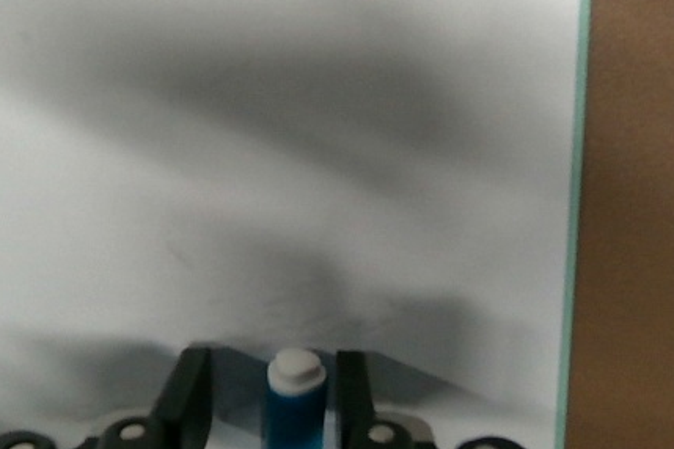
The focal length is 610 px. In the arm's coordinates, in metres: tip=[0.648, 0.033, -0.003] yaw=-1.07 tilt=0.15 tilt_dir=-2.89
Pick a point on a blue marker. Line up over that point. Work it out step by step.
Blue marker: pixel (291, 448)
Where the gripper would land: (274, 388)
Error right in the picture ≈ 0.005 m
Error up in the picture ≈ -0.005 m
Picture right, in the arm's axes = (cos(yaw), sin(yaw)) = (cos(-1.07), sin(-1.07)) = (0.480, -0.877)
Picture up, in the arm's axes = (-sin(yaw), cos(yaw)) = (0.877, 0.480)
Move = error right * picture right + error up * picture up = 0.005 * (0.480, -0.877) + (-0.005) * (0.877, 0.480) = (-0.002, -0.007) m
Target = tip + move = (0.648, 0.033) + (-0.002, -0.007) = (0.646, 0.026) m
Distance to move = sqrt((-0.002)^2 + (-0.007)^2) = 0.007 m
Lined up before moving (within 0.02 m)? 0.007 < 0.02, so yes
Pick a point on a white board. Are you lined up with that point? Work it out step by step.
White board: pixel (203, 24)
Where the gripper would land: (274, 388)
Error right in the picture ≈ -0.013 m
Error up in the picture ≈ 0.096 m
Picture right, in the arm's axes = (cos(yaw), sin(yaw)) = (cos(-1.07), sin(-1.07)) = (0.480, -0.877)
Picture up, in the arm's axes = (-sin(yaw), cos(yaw)) = (0.877, 0.480)
Move = error right * picture right + error up * picture up = -0.013 * (0.480, -0.877) + 0.096 * (0.877, 0.480) = (0.078, 0.057) m
Target = tip + move = (0.648, 0.033) + (0.078, 0.057) = (0.726, 0.090) m
Distance to move = sqrt(0.078^2 + 0.057^2) = 0.097 m
Lined up (within 0.02 m)? 0.097 >= 0.02, so no
